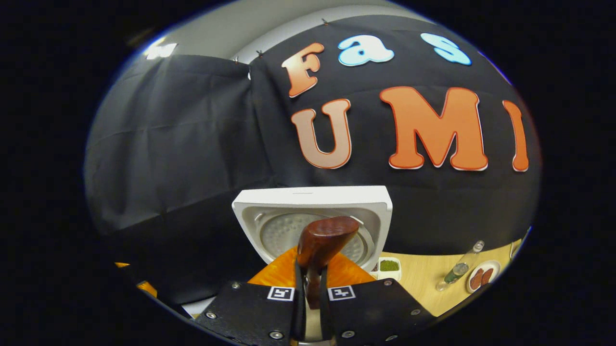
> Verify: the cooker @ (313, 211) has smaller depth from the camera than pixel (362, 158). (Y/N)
Y
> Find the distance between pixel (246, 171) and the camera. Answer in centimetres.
About 74.2 cm.
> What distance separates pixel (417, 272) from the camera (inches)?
Looks like 12.9 in.
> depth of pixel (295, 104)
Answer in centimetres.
The depth is 63.2 cm.
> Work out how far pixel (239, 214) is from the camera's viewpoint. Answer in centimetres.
Approximately 21.4 cm.
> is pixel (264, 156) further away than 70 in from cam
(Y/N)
N
